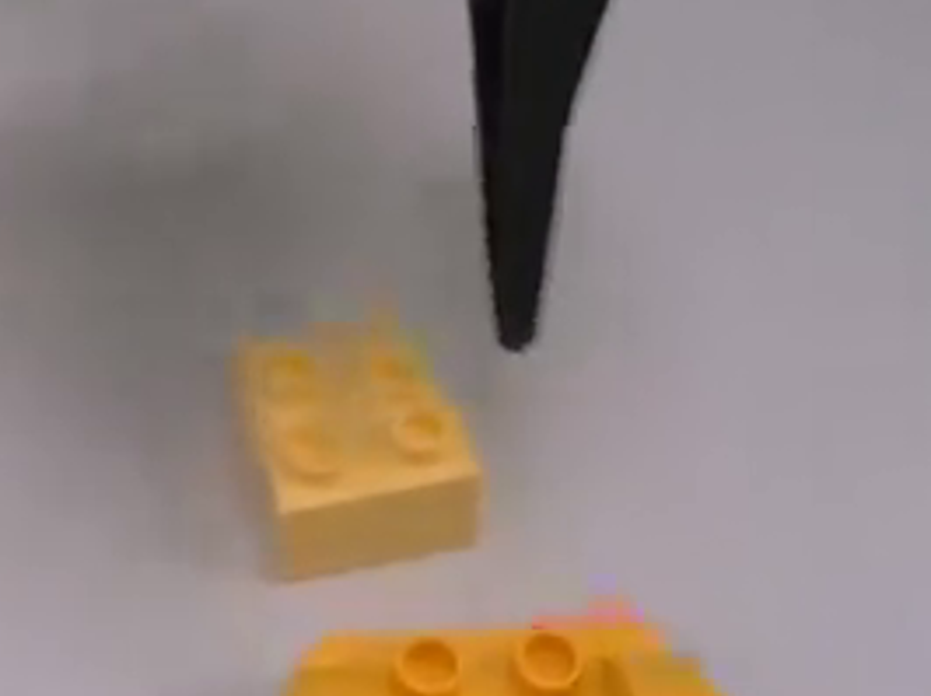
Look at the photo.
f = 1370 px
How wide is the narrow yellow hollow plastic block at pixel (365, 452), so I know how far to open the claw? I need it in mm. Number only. 33
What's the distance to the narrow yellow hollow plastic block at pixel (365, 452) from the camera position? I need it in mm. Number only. 217
